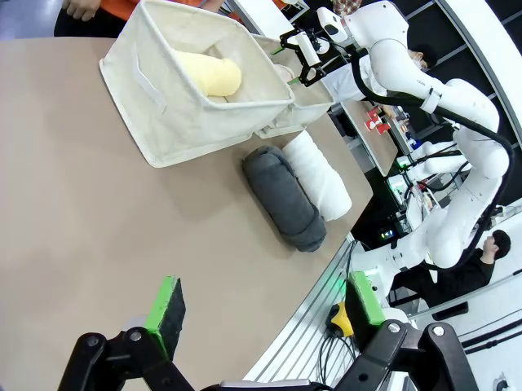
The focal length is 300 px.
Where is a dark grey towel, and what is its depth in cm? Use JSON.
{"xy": [269, 173], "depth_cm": 51.0}
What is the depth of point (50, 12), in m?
1.25
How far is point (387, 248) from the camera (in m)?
0.96
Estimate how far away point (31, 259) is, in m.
0.23
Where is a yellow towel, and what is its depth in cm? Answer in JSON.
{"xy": [216, 75], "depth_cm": 51.4}
